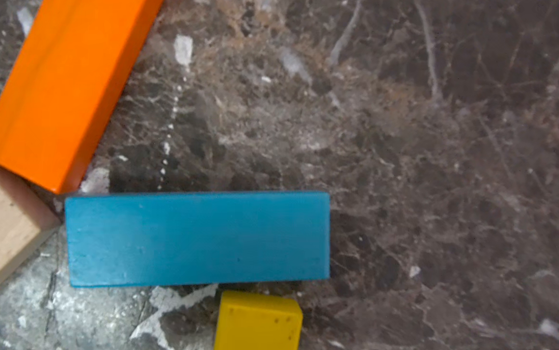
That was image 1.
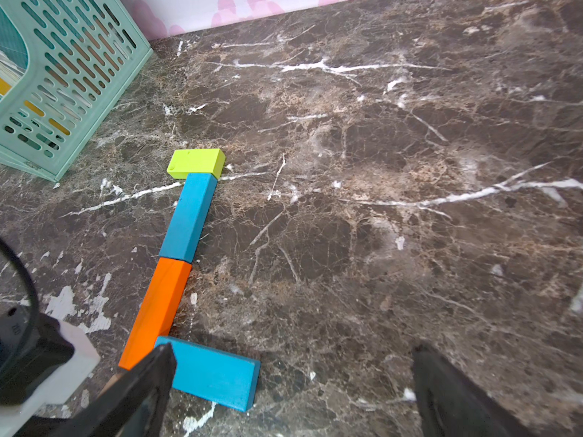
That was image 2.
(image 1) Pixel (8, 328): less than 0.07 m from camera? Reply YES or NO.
NO

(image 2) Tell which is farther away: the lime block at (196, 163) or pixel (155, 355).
lime block at (196, 163)

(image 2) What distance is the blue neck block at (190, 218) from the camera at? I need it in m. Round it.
0.25

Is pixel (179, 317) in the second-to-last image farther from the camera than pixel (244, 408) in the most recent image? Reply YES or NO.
NO

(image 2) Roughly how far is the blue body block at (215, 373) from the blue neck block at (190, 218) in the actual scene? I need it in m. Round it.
0.13

